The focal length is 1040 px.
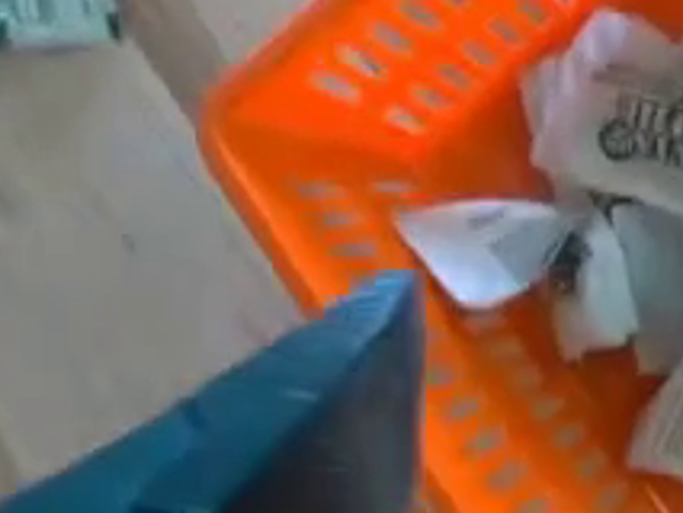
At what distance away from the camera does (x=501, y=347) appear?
210mm

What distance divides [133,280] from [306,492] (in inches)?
7.96

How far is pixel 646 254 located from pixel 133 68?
0.469 ft

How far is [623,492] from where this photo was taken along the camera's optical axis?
0.682 feet

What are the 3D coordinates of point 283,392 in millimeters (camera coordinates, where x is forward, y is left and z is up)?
(83, 4, -10)

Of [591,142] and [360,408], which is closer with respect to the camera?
[360,408]

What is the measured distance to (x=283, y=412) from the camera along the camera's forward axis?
7.9 centimetres

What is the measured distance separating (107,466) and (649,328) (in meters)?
0.15

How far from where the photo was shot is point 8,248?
0.962ft

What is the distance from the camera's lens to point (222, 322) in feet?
0.86

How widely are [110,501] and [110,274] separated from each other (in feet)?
0.70

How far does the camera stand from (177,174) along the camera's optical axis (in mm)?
270

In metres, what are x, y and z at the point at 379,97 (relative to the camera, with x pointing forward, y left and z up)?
(0.212, -0.008, 0.032)

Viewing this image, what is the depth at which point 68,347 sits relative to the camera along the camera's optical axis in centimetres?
28.4

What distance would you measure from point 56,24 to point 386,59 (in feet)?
0.37

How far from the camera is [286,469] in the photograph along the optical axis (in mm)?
75

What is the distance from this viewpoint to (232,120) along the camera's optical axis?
196 millimetres

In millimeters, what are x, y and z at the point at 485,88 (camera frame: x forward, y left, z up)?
(224, -31, 36)
